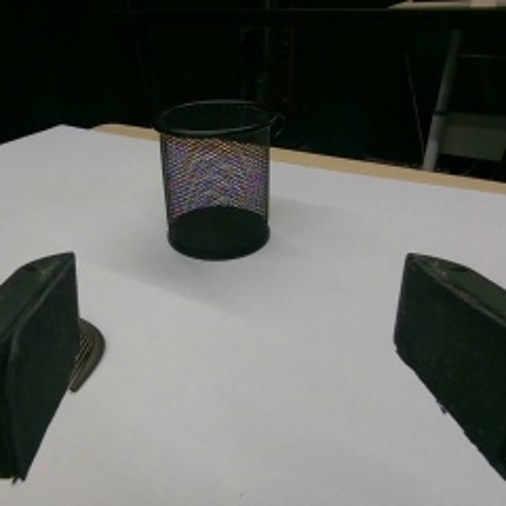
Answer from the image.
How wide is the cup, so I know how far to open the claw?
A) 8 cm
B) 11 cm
A)
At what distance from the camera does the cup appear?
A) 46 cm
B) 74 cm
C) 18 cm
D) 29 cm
D)
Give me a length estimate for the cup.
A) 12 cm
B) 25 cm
A)
